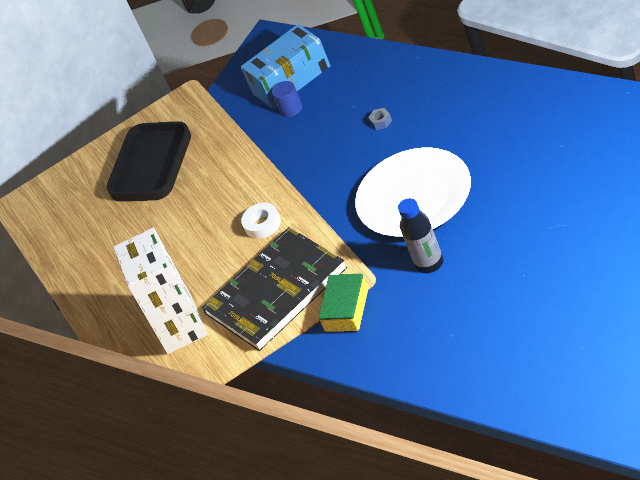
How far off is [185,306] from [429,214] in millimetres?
414

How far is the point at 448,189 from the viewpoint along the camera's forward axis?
9.231 feet

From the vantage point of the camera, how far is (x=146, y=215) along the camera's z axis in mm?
2986

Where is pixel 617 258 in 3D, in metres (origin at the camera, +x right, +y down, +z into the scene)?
(0.442, 0.027, 2.623)

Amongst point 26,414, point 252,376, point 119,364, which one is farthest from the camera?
point 252,376

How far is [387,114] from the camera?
9.688 ft

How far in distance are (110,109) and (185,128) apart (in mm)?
441

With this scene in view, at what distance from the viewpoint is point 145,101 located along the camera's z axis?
3560mm

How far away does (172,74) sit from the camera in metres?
4.556

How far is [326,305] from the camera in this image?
2680mm

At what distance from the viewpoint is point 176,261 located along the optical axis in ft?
9.486

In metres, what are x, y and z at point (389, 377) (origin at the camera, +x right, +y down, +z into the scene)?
(0.102, 0.203, 2.602)

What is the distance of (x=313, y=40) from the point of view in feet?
10.024

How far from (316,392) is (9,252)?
30.06 inches

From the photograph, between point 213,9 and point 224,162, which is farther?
point 213,9

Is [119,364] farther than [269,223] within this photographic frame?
No

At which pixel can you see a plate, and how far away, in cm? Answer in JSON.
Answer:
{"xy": [414, 179], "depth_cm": 285.2}

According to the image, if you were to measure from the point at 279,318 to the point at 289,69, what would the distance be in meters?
0.533
